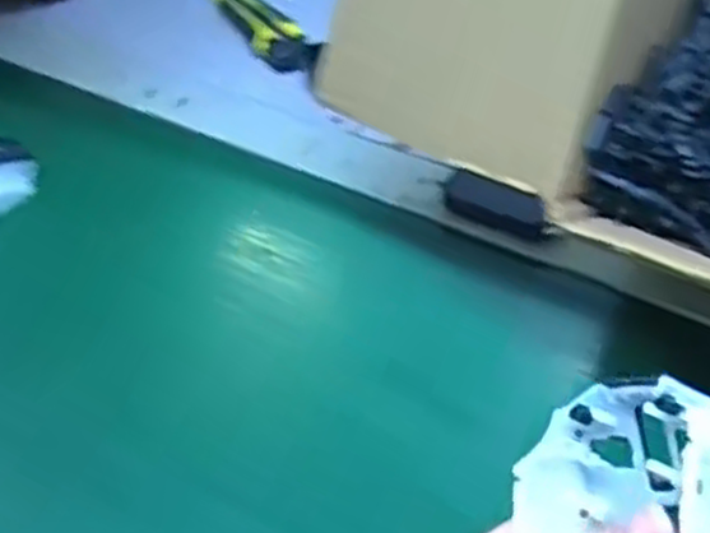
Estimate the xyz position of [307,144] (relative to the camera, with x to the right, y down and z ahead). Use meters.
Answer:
(-0.032, -0.085, 0.693)

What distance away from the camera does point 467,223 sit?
61.8cm

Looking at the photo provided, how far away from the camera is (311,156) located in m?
0.682

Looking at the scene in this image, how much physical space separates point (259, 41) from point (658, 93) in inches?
16.04

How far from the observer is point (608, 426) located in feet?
0.981

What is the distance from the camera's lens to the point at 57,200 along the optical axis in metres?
0.828

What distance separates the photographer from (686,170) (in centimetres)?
41.5

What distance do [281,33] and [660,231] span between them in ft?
1.372

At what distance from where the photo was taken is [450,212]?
61.7cm

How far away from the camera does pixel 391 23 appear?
718mm

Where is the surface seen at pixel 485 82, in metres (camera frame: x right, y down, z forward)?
(0.107, -0.150, 0.789)

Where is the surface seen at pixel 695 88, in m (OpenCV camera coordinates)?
(0.154, -0.081, 0.427)

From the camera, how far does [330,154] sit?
2.253ft

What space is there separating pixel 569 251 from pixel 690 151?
180 millimetres

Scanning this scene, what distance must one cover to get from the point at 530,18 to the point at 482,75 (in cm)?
6.4

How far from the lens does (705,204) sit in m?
0.424

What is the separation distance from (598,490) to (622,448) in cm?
1.6
